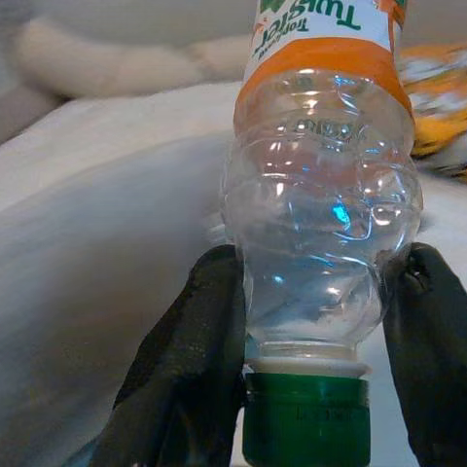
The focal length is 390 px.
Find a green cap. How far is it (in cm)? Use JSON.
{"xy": [305, 419], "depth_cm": 7.4}
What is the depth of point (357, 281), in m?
0.084
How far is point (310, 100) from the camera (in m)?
0.097
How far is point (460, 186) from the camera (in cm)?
52.6
